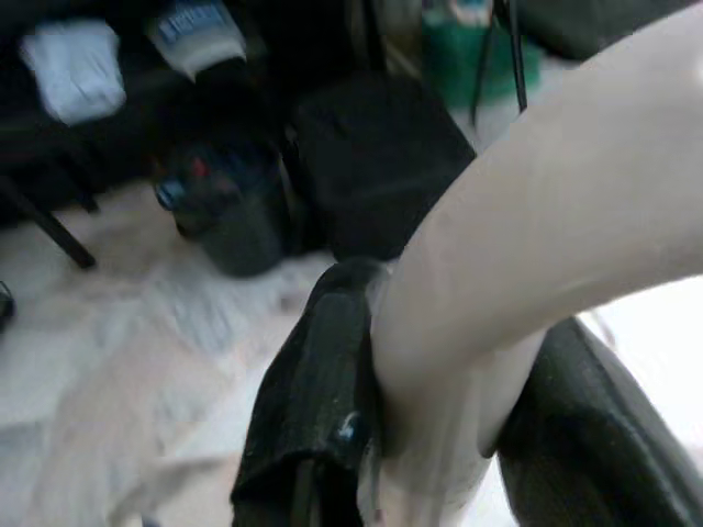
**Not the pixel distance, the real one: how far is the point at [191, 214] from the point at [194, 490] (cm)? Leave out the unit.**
51.8

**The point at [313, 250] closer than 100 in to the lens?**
yes

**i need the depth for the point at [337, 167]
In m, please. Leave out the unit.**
0.935

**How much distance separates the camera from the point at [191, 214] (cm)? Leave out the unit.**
88.6

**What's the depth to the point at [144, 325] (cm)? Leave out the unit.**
101.7

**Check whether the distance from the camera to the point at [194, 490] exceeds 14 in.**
yes

